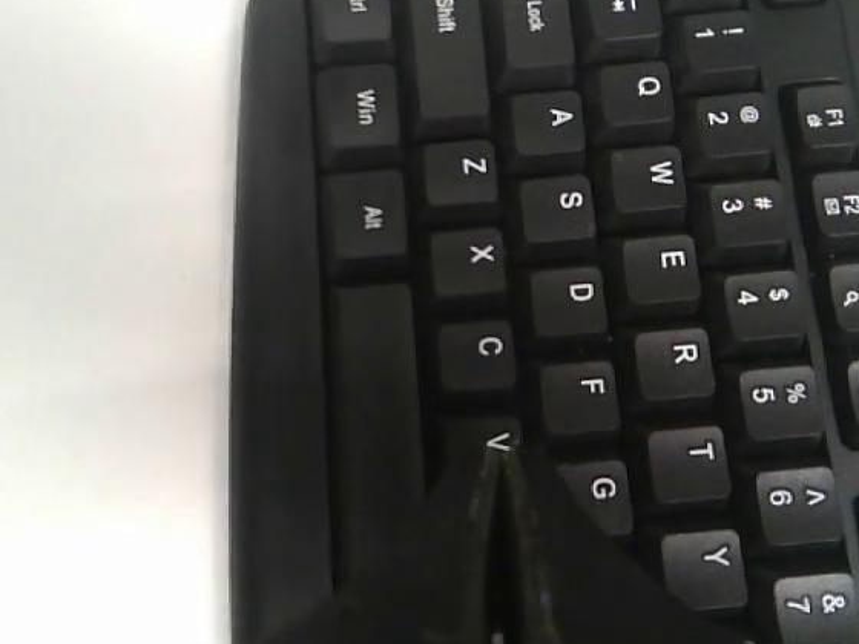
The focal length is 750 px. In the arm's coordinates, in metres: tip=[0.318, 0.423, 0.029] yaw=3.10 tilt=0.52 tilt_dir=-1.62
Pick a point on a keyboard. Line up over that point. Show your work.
Keyboard: at (608, 227)
Where the gripper would land: (495, 526)
Offset right in the picture ≈ 0.022 m
Offset up in the picture ≈ 0.059 m
Picture right, in the arm's axes = (cos(yaw), sin(yaw)) = (cos(3.10), sin(3.10)) = (-0.999, 0.042)
Picture up, in the arm's axes = (-sin(yaw), cos(yaw)) = (-0.042, -0.999)
Move = offset right × picture right + offset up × picture up = 0.022 × (-0.999, 0.042) + 0.059 × (-0.042, -0.999) = (-0.024, -0.058) m
Target = tip + move = (0.318, 0.423) + (-0.024, -0.058) = (0.294, 0.365) m
Distance to move = √((-0.024)² + (-0.058)²) = 0.063 m
Already lined up (within 0.02 m)? 0.063 ≥ 0.02, so no
